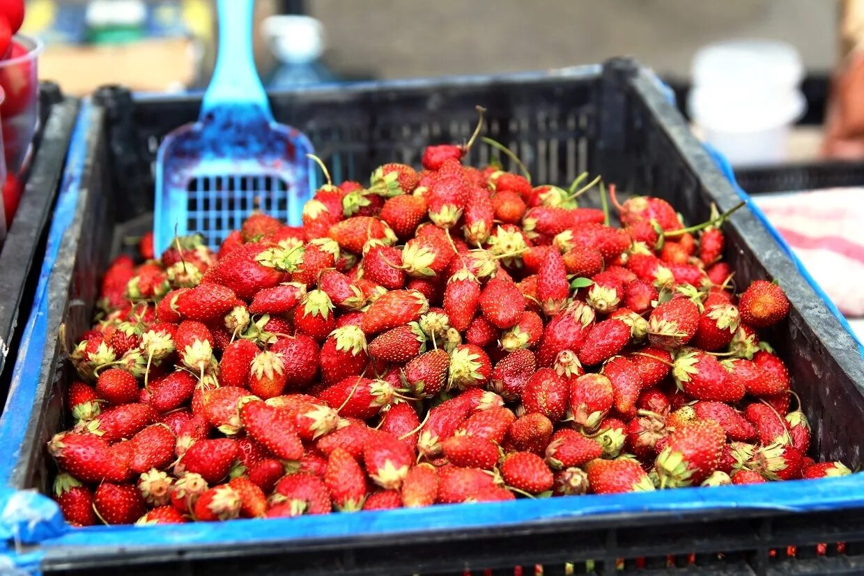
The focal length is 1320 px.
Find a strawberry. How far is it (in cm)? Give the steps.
Position in the image: (247, 270)
Opposite edges: (205, 278), (298, 254)
Apparent size = √((298 - 205)² + (278 - 254)²) = 96 px
Real size ≈ 4.8 cm
Depth = focal length × real size / apparent size = 1320 × 4.8 / 96 = 66.0 cm
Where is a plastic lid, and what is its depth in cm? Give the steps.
Position in the image: (747, 64)
Opposite edges: (692, 65), (803, 64)
Apparent size = √((803 - 692)² + (65 - 64)²) = 111 px
Real size ≈ 9.8 cm
Depth = focal length × real size / apparent size = 1320 × 9.8 / 111 = 116.5 cm
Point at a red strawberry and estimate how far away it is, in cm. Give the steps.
Position in the image: (705, 377)
Opposite edges: (675, 360), (741, 398)
Apparent size = √((741 - 675)² + (398 - 360)²) = 76 px
Real size ≈ 3.7 cm
Depth = focal length × real size / apparent size = 1320 × 3.7 / 76 = 64.3 cm
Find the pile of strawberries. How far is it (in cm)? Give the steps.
Position in the image: (429, 356)
Opposite edges: (72, 387), (787, 308)
Apparent size = √((787 - 72)² + (387 - 308)²) = 719 px
Real size ≈ 34.7 cm
Depth = focal length × real size / apparent size = 1320 × 34.7 / 719 = 63.7 cm
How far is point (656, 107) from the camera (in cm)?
85.3
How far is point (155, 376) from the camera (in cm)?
66.7
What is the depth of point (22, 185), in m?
0.775
